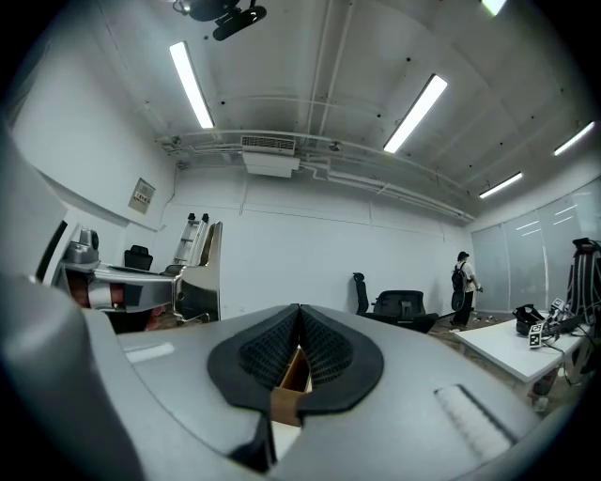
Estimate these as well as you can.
the spot at <200, 176> camera distance	11.80 m
farthest of the spot at <362, 189> and the spot at <393, 318>	The spot at <362, 189>
depth of the spot at <216, 188>	11.63 m
the spot at <261, 229> distance from viewpoint	11.06 m
the spot at <294, 225> depth value	11.35 m
the spot at <412, 207> z distance from camera	12.95 m
est. distance the spot at <294, 225> to the spot at <200, 176>	10.59 m
